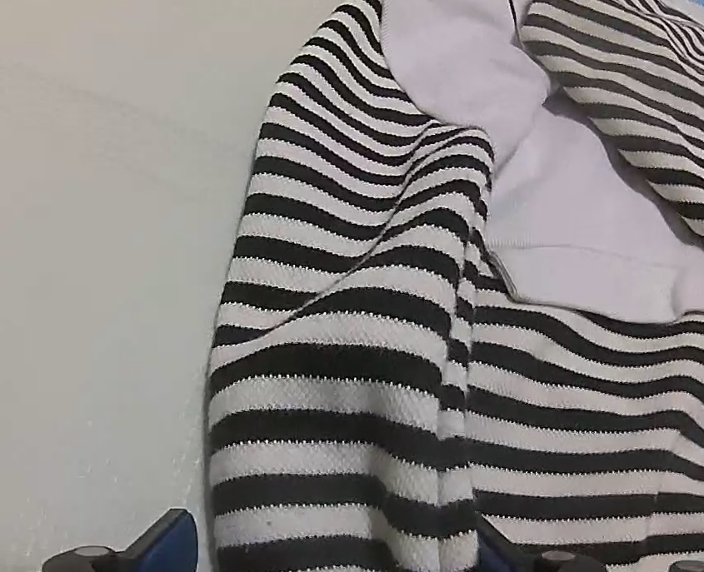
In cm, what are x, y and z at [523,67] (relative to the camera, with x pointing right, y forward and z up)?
(8.6, 29.3, 11.3)

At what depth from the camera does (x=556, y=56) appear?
0.285 meters

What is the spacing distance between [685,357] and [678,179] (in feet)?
0.289

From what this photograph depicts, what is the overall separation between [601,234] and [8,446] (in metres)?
0.242

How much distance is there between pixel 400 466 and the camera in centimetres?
14.6

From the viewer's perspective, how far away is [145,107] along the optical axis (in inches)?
8.77

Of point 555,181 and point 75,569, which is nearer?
point 75,569

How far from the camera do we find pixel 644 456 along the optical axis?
200mm

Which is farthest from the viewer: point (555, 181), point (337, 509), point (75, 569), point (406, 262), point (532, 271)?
point (555, 181)

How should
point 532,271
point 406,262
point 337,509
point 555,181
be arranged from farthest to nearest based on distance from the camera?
point 555,181, point 532,271, point 406,262, point 337,509

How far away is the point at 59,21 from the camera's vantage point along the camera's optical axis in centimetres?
23.4

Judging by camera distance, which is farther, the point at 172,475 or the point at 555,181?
the point at 555,181

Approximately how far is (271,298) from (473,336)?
0.220 feet

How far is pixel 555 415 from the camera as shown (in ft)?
0.654

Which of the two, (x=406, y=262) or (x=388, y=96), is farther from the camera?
(x=388, y=96)

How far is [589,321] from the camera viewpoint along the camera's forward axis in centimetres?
22.5

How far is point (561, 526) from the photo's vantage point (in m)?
0.178

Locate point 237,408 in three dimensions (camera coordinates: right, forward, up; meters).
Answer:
(-0.030, 0.159, -0.032)

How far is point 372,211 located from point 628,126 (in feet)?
0.498

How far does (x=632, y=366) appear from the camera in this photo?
8.71 inches

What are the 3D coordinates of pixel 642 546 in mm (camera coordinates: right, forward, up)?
(101, 181, -86)

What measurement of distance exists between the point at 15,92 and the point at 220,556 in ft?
0.621

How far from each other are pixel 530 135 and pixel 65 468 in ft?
0.775
